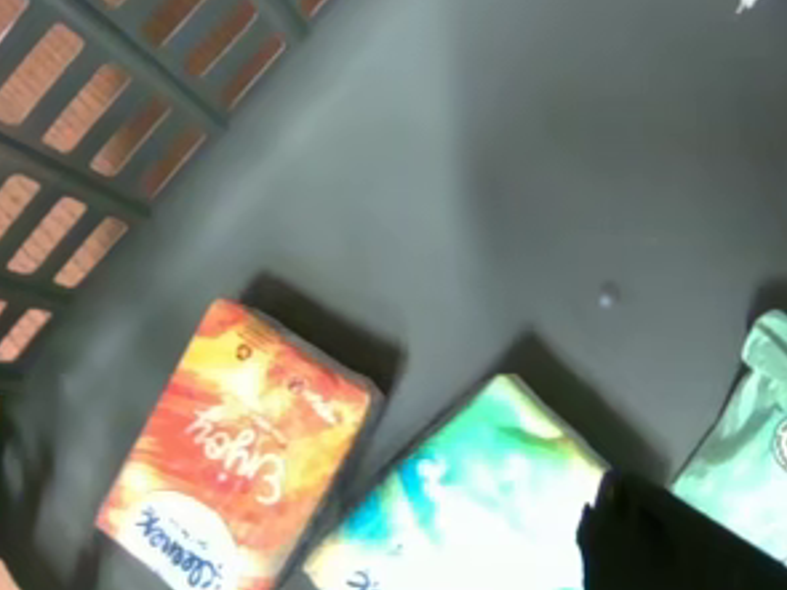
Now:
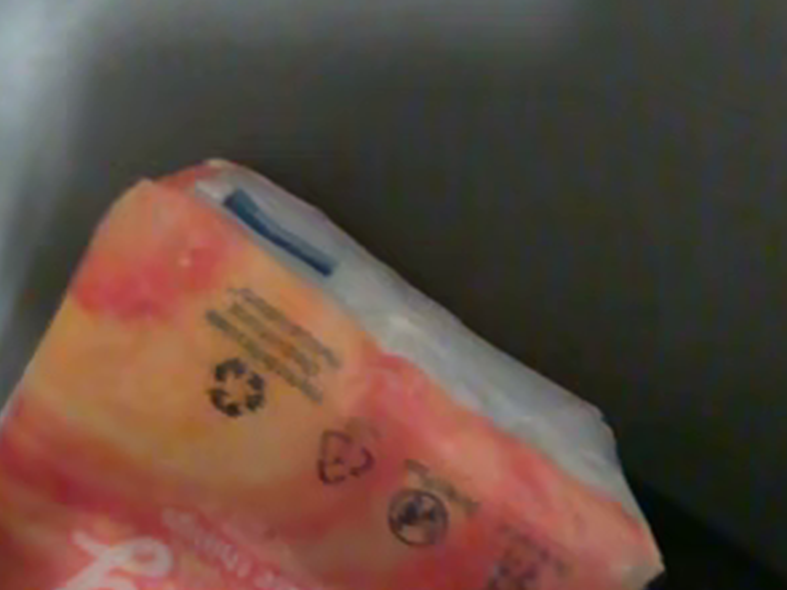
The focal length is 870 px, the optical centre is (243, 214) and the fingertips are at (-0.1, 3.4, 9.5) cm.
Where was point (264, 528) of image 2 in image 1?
[251, 397]
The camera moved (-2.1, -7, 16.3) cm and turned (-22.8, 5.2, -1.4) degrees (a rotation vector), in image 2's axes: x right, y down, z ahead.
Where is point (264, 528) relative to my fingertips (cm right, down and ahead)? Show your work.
In image 1: (251, 397)
Lens distortion: small
Corrected for the turn = (251, 397) rotated by (22.8, -5.2, 1.4) degrees = (171, 45)
Shift in y = 45 - 528 = -483 px
Pixels from centre = 45 - 214 = -169 px
Depth = (focal length * move down - pixels from centre * move ahead) / shift = (870 * (-7) - (-169) * 16.3) / (-483) = (-6090 - (-2754.7)) / (-483) = -3335.3 / (-483) = 6.9 cm
Right of the camera = (x - centre x) * depth / focal length = (264 - 243) * 6.9 / 870 = 0.2 cm
Down from the camera = (y - centre y) * depth / focal length = (528 - 214) * 6.9 / 870 = 2.5 cm
Offset = (right, down, depth) - fingertips = (0.2, 2.5, 6.9) - (-0.1, 3.4, 9.5) = (0.3, -0.9, -2.6) cm
If I closed now, would that point be between the fingertips? no
